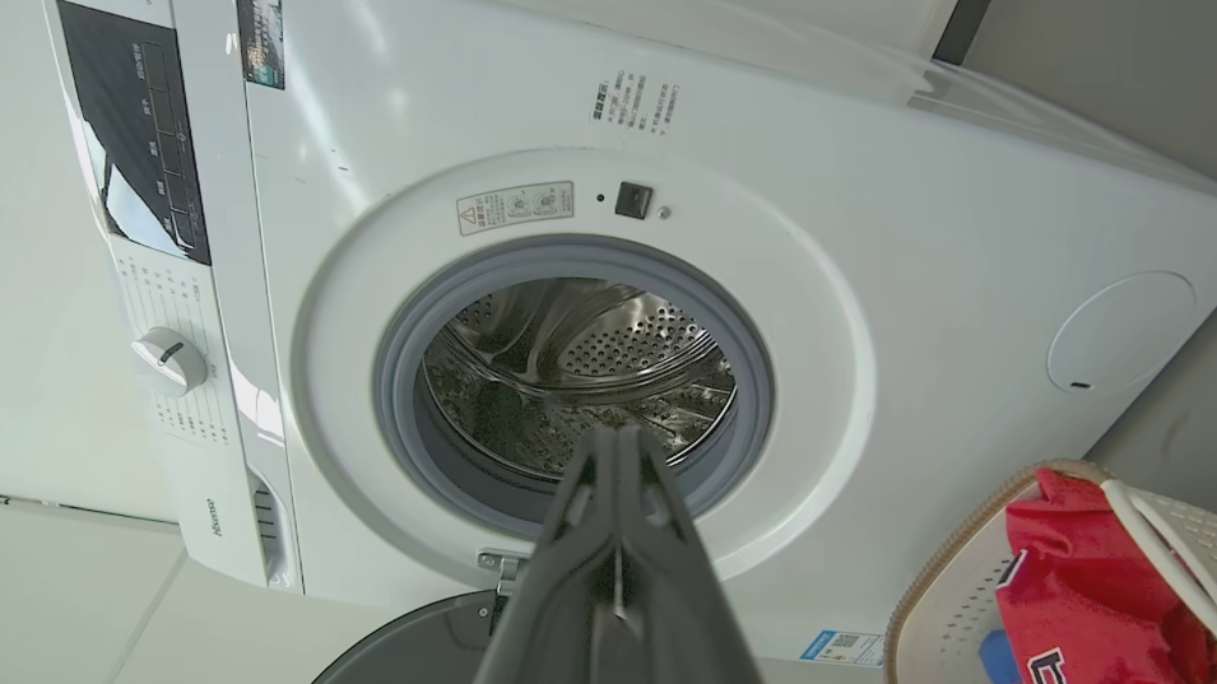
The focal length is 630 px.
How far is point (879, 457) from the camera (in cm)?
55.0
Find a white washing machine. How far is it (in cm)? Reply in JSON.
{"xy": [520, 200], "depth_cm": 42.5}
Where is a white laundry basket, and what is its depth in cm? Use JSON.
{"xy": [934, 627], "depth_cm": 58.9}
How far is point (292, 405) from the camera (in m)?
0.52
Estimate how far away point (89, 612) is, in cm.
105.5
